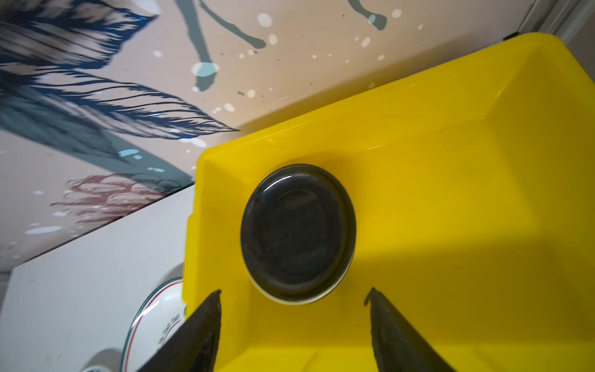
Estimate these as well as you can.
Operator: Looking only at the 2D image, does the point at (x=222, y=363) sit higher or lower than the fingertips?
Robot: lower
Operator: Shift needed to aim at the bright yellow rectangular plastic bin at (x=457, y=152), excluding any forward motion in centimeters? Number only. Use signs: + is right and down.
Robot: +19.5, -0.5
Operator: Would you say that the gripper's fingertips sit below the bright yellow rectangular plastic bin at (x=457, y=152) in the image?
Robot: yes
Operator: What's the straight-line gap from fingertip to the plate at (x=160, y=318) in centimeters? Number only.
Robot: 34.6
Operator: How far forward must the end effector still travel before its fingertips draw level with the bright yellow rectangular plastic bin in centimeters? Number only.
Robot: 17.4
